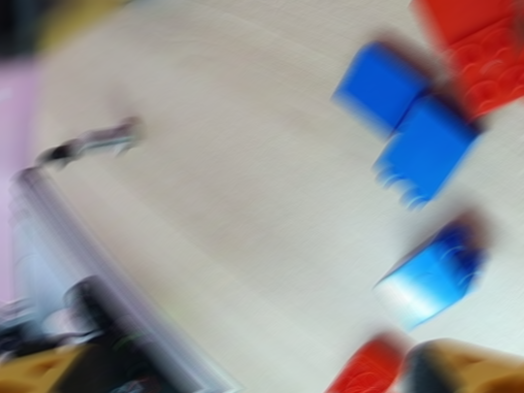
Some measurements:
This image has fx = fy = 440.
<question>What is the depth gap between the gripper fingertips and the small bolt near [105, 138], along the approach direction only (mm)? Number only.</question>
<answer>261</answer>
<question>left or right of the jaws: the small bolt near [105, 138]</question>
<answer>left</answer>
